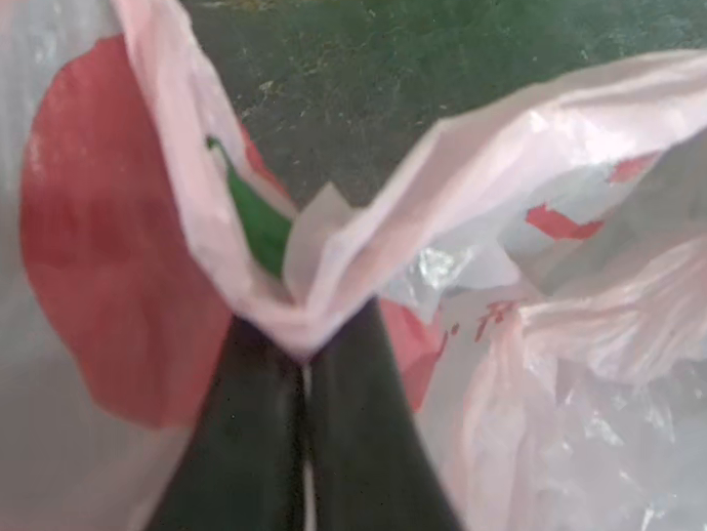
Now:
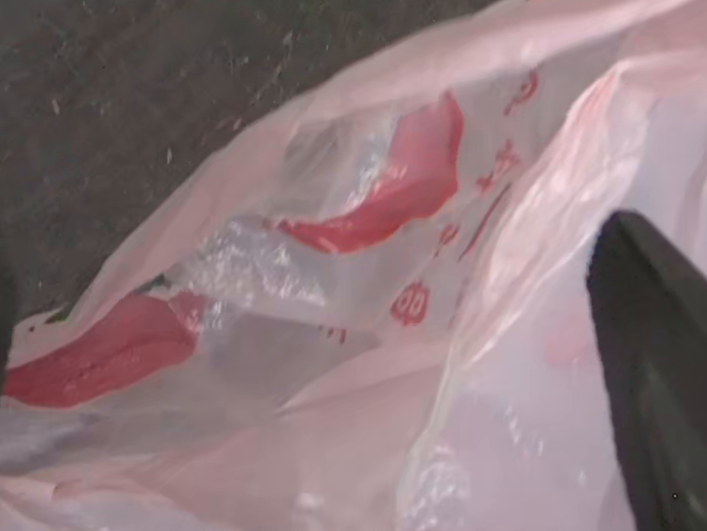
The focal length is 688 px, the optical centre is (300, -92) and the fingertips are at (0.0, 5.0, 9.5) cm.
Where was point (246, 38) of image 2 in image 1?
[225, 67]
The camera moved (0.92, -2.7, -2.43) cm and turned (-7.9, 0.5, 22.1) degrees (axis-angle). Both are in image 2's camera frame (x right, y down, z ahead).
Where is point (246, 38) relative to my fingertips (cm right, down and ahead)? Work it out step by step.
Match in image 1: (225, 67)
Lens distortion: small
Corrected for the turn = (225, 67) rotated by (7.9, -0.5, -22.1) degrees = (267, -11)
Disparity in y = -11 - 38 = -49 px
Pixels from centre = -11 - (-92) = 81 px
Depth = (focal length · move down - pixels from centre · move ahead) / disparity = (688 · (-2.7) - 81 · (-2.43)) / (-49) = (-1857.6 - (-196.83)) / (-49) = -1660.77 / (-49) = 33.9 cm
Right of the camera ≈ -2.6 cm
Down from the camera ≈ 6.0 cm
From the fingertips = (right, down, depth) - fingertips = (-2.6, 6.0, 33.9) - (0.0, 5.0, 9.5) = (-2.6, 1.0, 24.4) cm
Between the fingers? no
